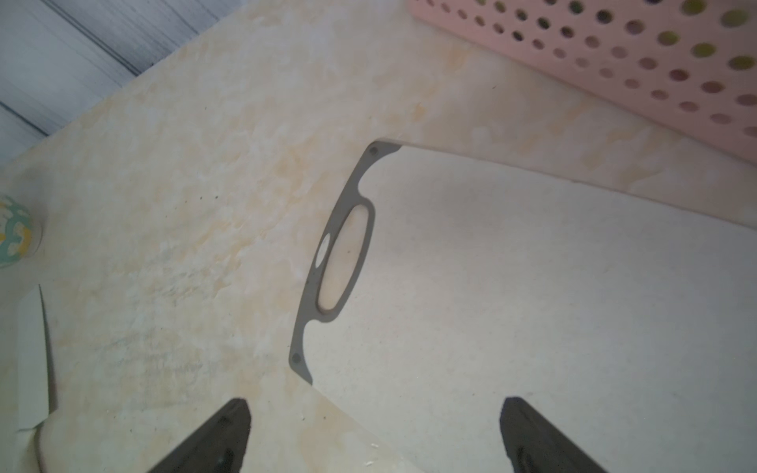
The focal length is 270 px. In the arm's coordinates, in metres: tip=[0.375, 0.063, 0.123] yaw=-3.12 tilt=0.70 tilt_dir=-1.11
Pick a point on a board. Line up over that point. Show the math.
Board: pixel (574, 296)
Where the gripper would land: (425, 343)
Offset right in the image ≈ 0.095 m
Offset up in the image ≈ 0.032 m
Image right, in the arm's axes = (cos(yaw), sin(yaw)) = (cos(-3.12), sin(-3.12)) = (-1.000, -0.022)
Image up, in the arm's axes = (-sin(yaw), cos(yaw)) = (0.022, -1.000)
Move = offset right · image right + offset up · image up = 0.095 · (-1.000, -0.022) + 0.032 · (0.022, -1.000) = (-0.094, -0.034) m
Goal = tip + move = (0.375, 0.063) + (-0.094, -0.034) = (0.281, 0.029) m
Length of the move = √((-0.094)² + (-0.034)²) = 0.100 m
Lined up to begin with (within 0.02 m)? 0.100 ≥ 0.02, so no
